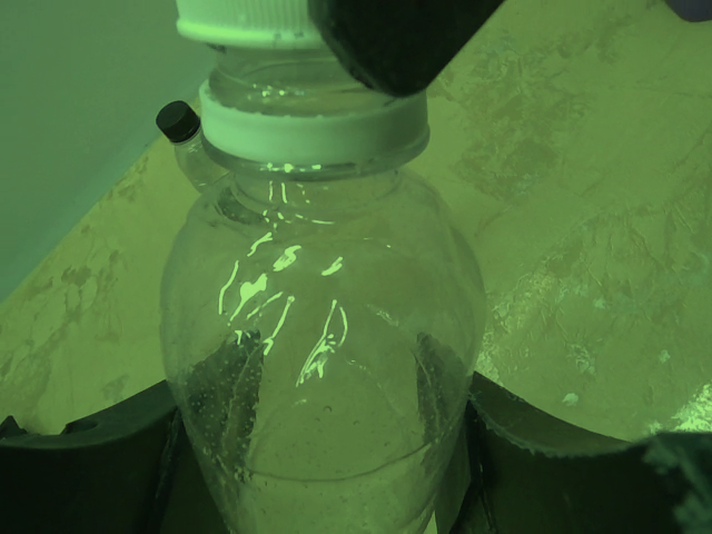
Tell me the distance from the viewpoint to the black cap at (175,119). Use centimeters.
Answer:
33.2 cm
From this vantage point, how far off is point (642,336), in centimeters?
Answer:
30.7 cm
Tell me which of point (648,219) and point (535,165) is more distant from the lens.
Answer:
point (535,165)
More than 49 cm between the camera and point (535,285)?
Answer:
nope
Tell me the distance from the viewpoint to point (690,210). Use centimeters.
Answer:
33.6 cm
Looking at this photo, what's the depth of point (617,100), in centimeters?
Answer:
40.1 cm
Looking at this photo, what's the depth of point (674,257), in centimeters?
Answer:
32.4 cm
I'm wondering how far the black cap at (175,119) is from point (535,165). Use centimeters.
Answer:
31.1 cm
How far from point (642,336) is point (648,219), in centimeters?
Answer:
9.9 cm
